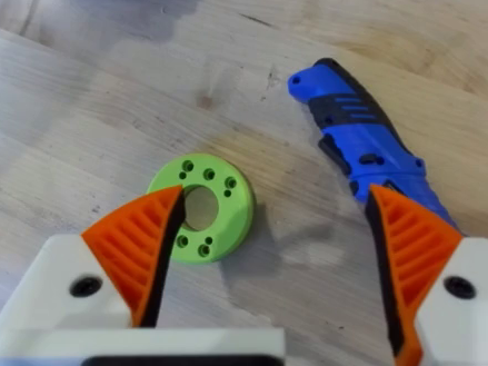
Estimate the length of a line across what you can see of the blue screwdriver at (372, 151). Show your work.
Real size ≈ 4.9 cm
Opposite edges: (342, 173), (397, 134)
Size in the image = √((397 - 342)² + (173 - 134)²) = 67 px
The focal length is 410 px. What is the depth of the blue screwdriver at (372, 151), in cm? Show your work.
Distance from the camera = focal length × real size / size in the image = 410 × 4.9 / 67 = 30.0 cm
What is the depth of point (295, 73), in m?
0.32
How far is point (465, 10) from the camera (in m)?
0.33
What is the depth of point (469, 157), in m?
0.32
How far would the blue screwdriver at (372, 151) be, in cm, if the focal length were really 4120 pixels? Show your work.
Distance from the camera = focal length × real size / size in the image = 4120 × 4.9 / 67 = 301.3 cm
